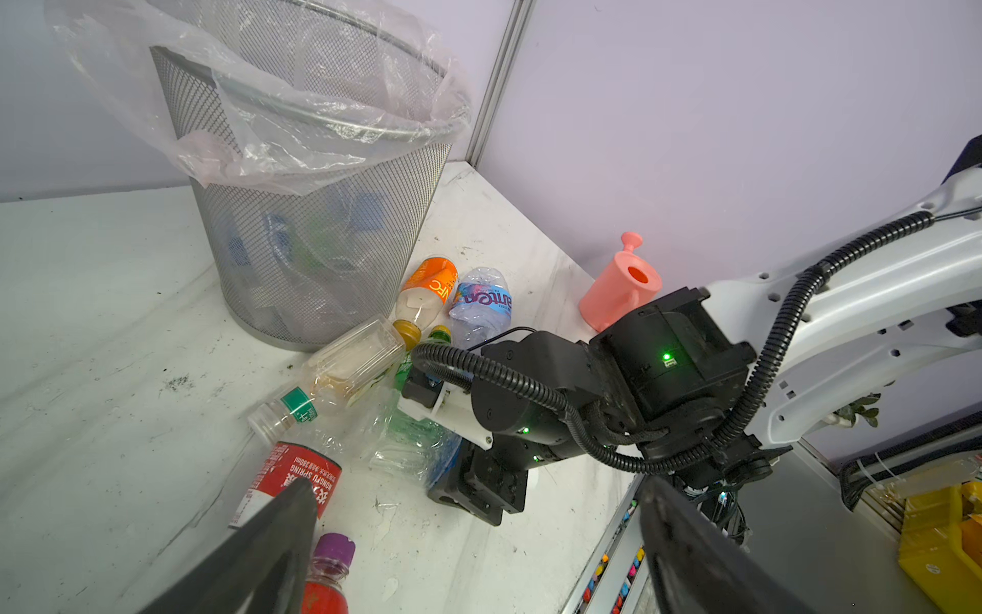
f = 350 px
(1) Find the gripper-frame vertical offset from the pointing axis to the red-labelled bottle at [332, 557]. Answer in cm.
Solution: Go 21.1 cm down.
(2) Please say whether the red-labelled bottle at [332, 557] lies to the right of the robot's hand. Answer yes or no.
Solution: No
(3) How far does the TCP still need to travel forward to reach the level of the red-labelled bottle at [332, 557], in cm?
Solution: About 10.4 cm, forward only.
